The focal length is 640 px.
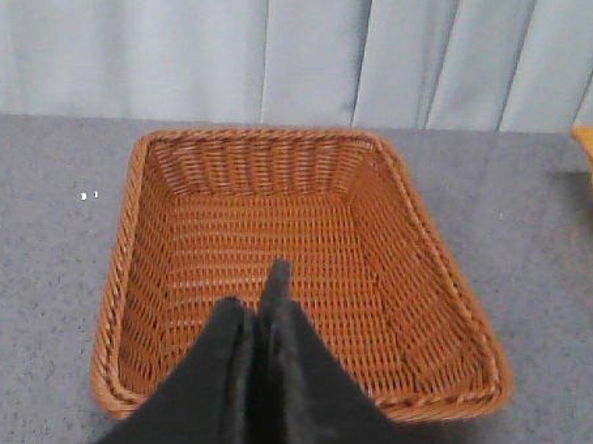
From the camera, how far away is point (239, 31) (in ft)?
2.358

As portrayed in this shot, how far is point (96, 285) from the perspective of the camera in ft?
1.678

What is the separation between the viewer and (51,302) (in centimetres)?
49.3

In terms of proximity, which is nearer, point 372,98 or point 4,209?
point 4,209

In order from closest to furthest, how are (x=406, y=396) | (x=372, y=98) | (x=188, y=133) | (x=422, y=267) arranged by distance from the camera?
(x=406, y=396) < (x=422, y=267) < (x=188, y=133) < (x=372, y=98)

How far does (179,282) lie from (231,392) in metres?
0.427

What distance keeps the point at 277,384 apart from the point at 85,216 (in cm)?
53.4

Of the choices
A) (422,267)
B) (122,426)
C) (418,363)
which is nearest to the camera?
(122,426)

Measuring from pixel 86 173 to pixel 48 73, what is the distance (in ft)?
0.511

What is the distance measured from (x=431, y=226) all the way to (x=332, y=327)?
113mm

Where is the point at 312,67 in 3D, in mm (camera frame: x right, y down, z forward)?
(19, -182, 751)

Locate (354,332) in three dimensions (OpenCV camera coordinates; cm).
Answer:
(4.3, 8.1, 47.8)

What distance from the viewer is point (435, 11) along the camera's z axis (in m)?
0.729

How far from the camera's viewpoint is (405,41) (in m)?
0.742

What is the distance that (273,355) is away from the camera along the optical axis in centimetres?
10.0

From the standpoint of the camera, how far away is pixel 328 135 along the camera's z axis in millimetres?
620

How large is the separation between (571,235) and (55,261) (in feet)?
1.567

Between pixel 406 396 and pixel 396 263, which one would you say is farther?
pixel 396 263

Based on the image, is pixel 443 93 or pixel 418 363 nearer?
pixel 418 363

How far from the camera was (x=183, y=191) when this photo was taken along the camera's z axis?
61.2 cm

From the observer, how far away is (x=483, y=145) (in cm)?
78.7

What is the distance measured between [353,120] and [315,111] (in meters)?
0.050

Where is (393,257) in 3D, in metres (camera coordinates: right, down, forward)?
(0.078, 0.029, 0.521)
